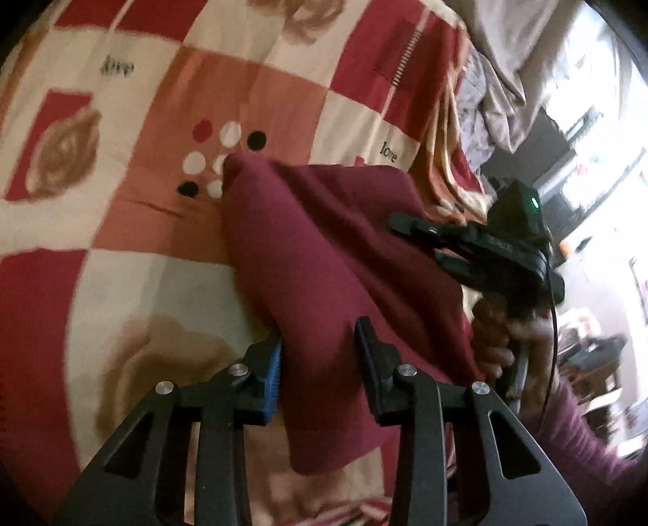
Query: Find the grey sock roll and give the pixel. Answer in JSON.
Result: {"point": null}
